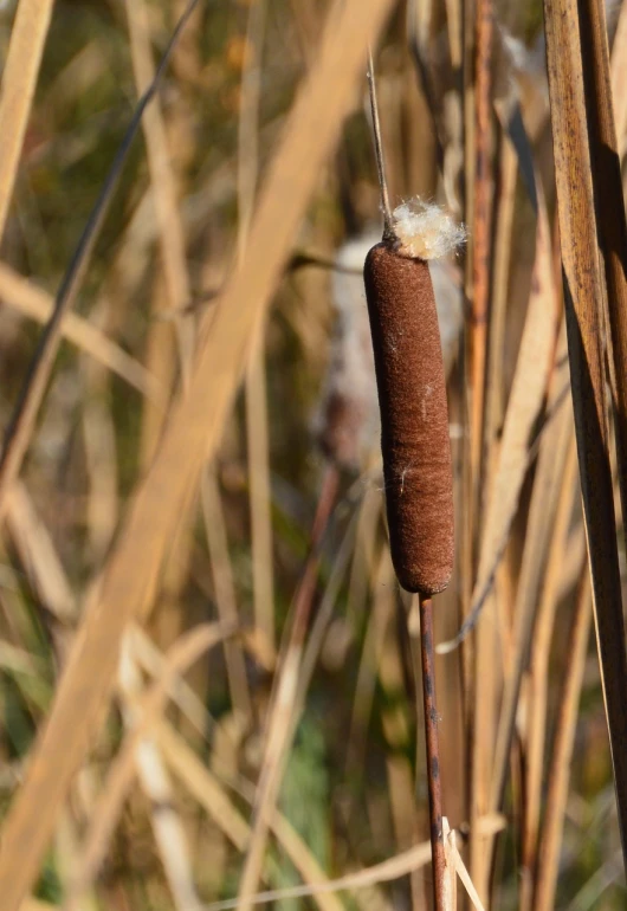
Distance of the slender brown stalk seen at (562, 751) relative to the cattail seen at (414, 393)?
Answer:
33.5 centimeters
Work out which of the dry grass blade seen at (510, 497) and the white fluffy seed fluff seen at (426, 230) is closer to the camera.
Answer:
The white fluffy seed fluff
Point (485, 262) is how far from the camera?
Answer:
80.4 centimeters
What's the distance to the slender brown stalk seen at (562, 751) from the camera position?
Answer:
83.2 centimeters
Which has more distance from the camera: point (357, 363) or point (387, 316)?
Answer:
Point (357, 363)
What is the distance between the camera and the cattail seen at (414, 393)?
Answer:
58.3 centimeters
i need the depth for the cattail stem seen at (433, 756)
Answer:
59.2 centimeters
